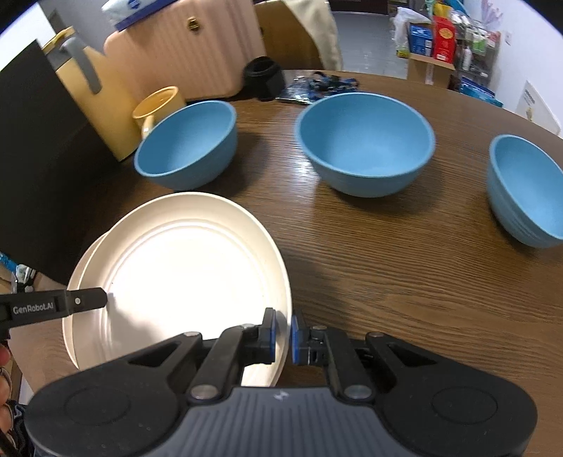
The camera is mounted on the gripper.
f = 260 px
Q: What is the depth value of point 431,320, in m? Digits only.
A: 0.215
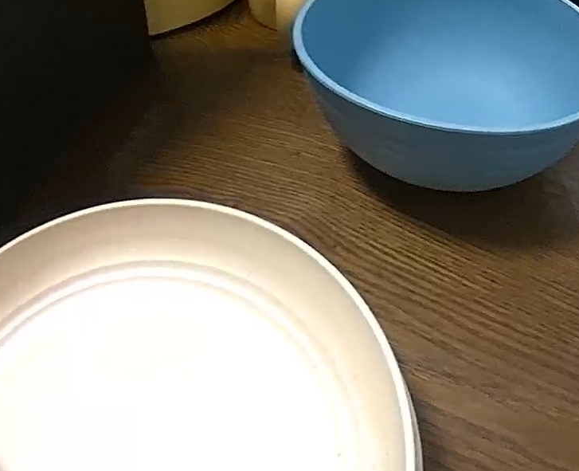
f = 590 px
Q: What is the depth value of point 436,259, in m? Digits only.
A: 0.262
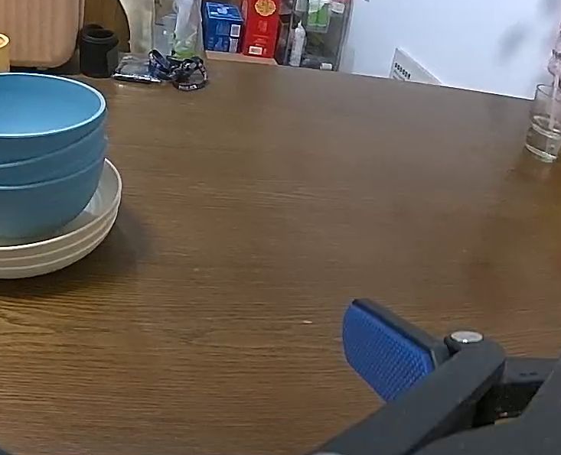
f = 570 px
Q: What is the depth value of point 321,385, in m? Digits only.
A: 0.412
